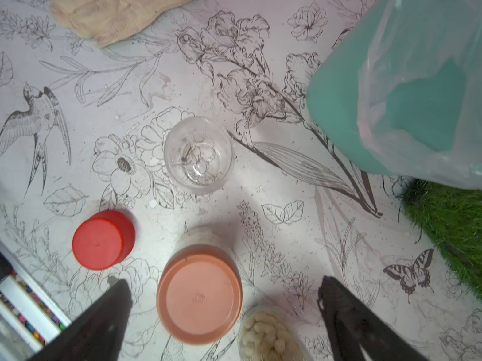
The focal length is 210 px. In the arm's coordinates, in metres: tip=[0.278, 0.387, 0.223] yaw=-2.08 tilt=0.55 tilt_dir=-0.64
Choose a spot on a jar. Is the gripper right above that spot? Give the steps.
Jar: at (199, 288)
Going straight down, the gripper lands at: (215, 221)
Offset right in the image ≈ -0.017 m
Offset up in the image ≈ -0.043 m
Image right, in the arm's axes = (cos(yaw), sin(yaw)) = (cos(-2.08), sin(-2.08)) = (-0.487, -0.873)
Image up, in the arm's axes = (-sin(yaw), cos(yaw)) = (0.873, -0.487)
Move = offset right × image right + offset up × image up = -0.017 × (-0.487, -0.873) + (-0.043) × (0.873, -0.487) = (-0.029, 0.036) m
Goal = tip + move = (0.278, 0.387) + (-0.029, 0.036) = (0.249, 0.423) m
Distance to move = √((-0.029)² + 0.036²) = 0.046 m
Lined up (within 0.02 m)? 0.046 ≥ 0.02, so no
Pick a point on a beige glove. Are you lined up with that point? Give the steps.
Beige glove: at (106, 17)
Going straight down, the gripper lands at: (215, 221)
Offset right in the image ≈ -0.158 m
Offset up in the image ≈ 0.270 m
Image right, in the arm's axes = (cos(yaw), sin(yaw)) = (cos(-2.08), sin(-2.08)) = (-0.487, -0.873)
Image up, in the arm's axes = (-sin(yaw), cos(yaw)) = (0.873, -0.487)
Move = offset right × image right + offset up × image up = -0.158 × (-0.487, -0.873) + 0.270 × (0.873, -0.487) = (0.313, 0.006) m
Goal = tip + move = (0.278, 0.387) + (0.313, 0.006) = (0.591, 0.393) m
Distance to move = √(0.313² + 0.006²) = 0.313 m
Lined up (within 0.02 m)? 0.313 ≥ 0.02, so no
